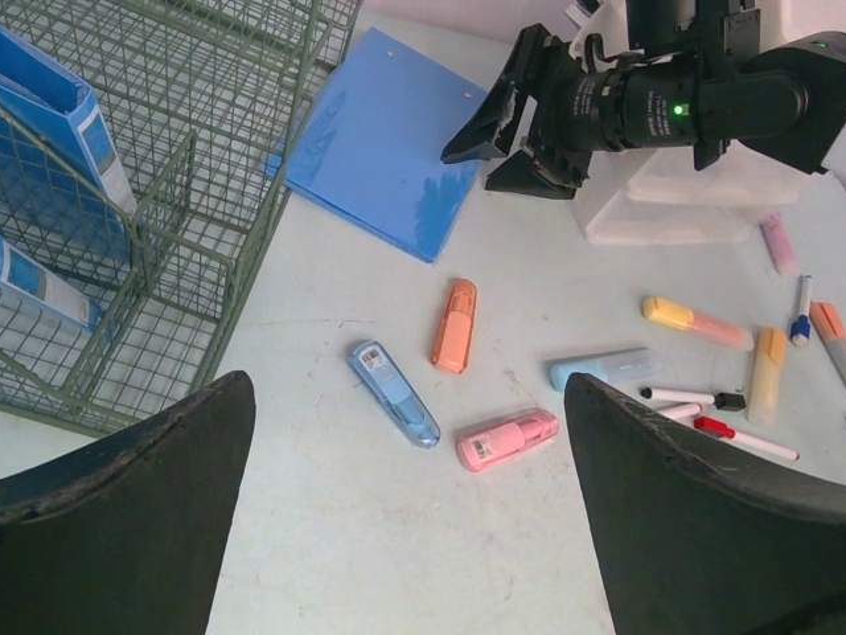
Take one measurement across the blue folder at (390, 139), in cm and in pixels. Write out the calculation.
True size ~ 15.9 cm
Opposite edges: (316, 100), (471, 183)
Size in the image = sqrt((471 - 316)**2 + (183 - 100)**2) = 176 px
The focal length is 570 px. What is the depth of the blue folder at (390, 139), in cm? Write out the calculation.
Distance = focal length * true size / size in the image = 570 * 15.9 / 176 = 51.5 cm
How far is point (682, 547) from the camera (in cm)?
8.5
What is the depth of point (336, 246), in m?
0.453
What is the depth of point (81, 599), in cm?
7.4
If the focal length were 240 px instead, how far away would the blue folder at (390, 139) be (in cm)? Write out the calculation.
Distance = focal length * true size / size in the image = 240 * 15.9 / 176 = 21.7 cm
